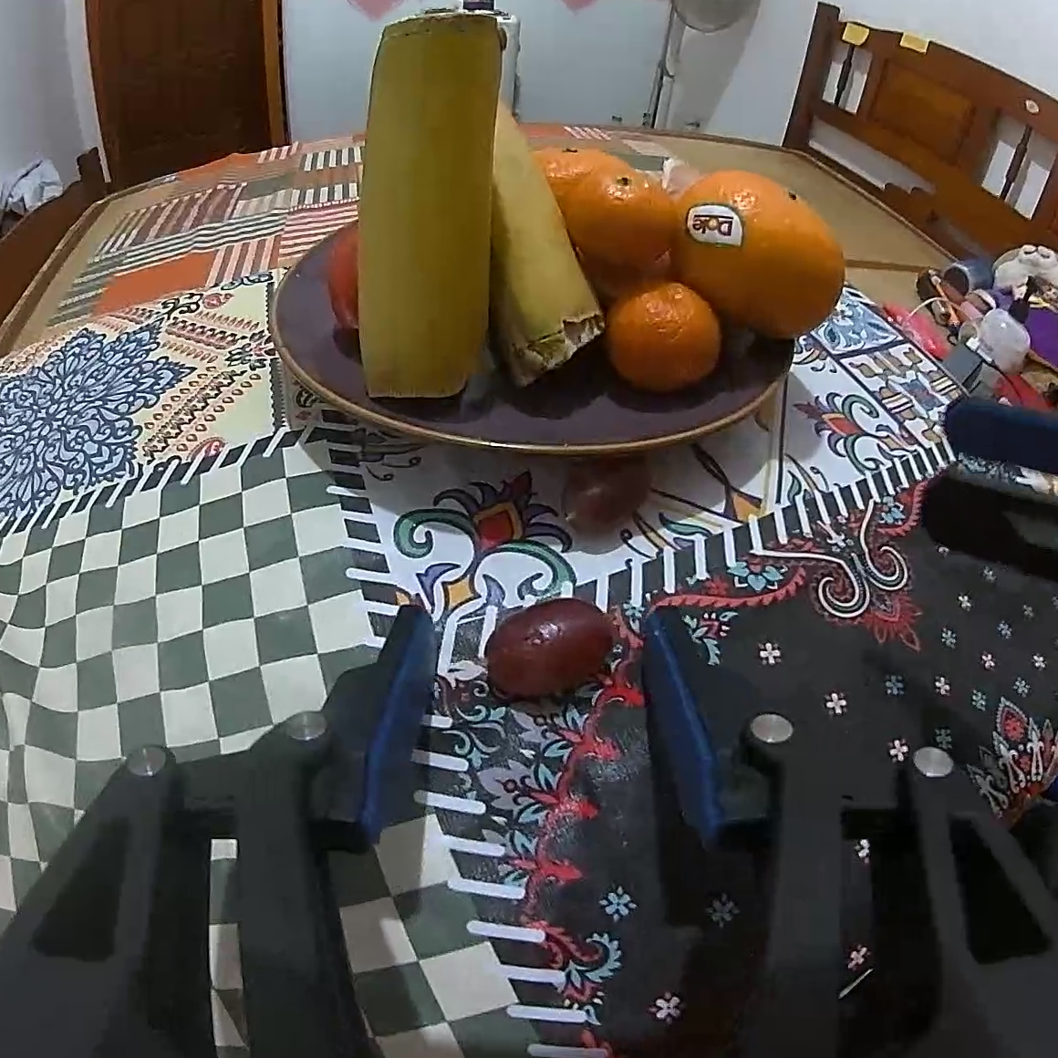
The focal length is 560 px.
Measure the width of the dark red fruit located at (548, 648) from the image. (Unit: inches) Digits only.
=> 1.1
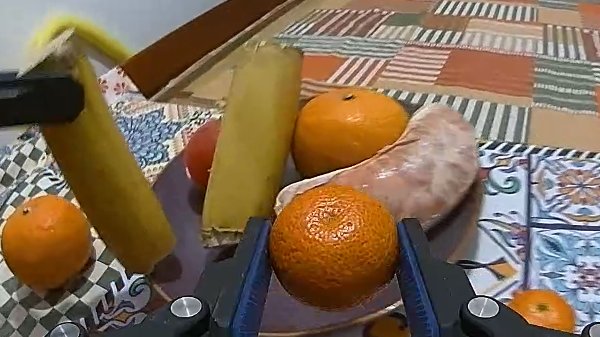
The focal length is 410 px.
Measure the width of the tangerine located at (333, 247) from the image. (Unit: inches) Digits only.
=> 1.4
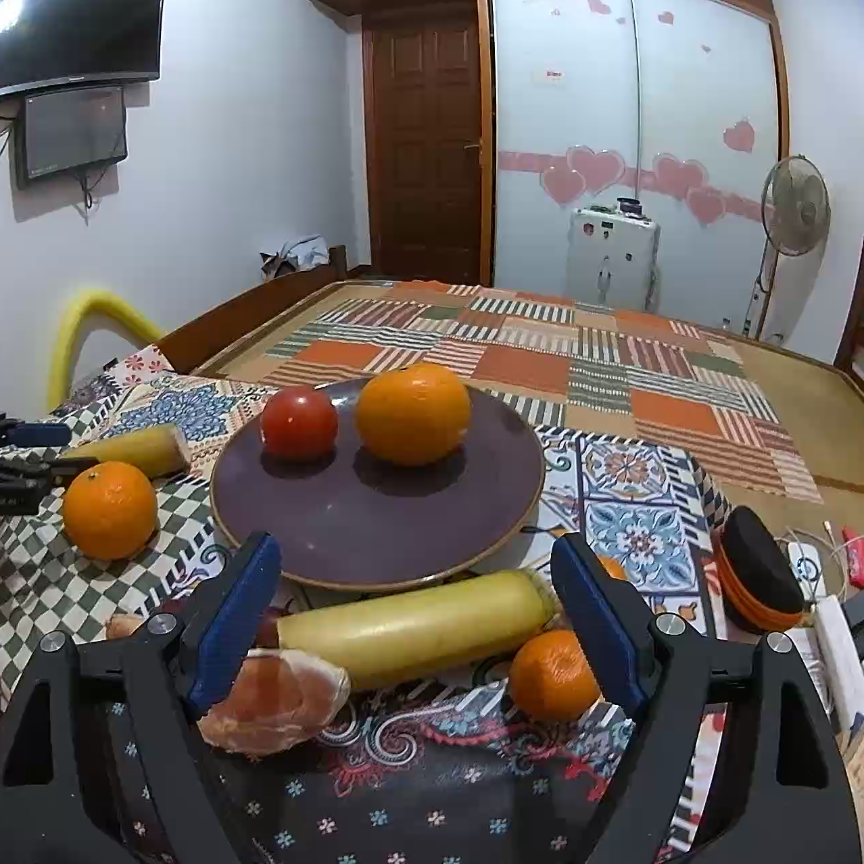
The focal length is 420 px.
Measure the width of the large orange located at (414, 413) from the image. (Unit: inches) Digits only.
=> 2.7
